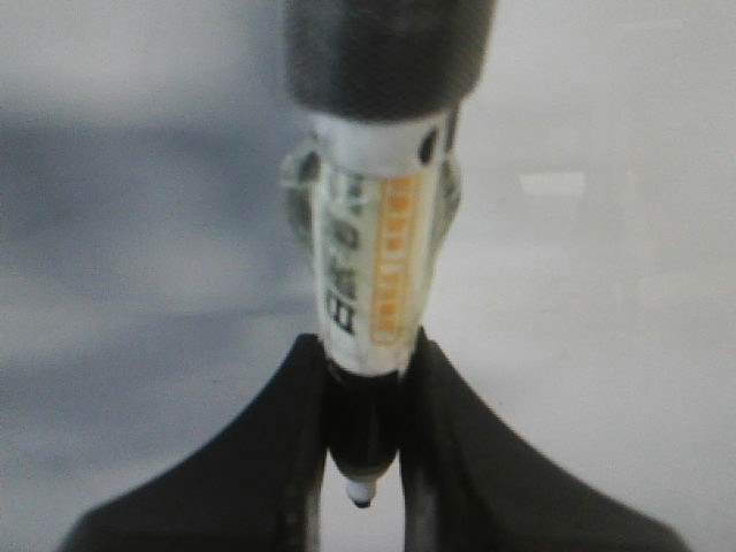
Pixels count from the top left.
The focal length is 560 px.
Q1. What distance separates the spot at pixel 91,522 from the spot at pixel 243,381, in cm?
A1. approx. 13.5 cm

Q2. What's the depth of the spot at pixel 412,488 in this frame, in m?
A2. approx. 0.097 m

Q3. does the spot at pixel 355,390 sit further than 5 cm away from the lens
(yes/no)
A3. yes

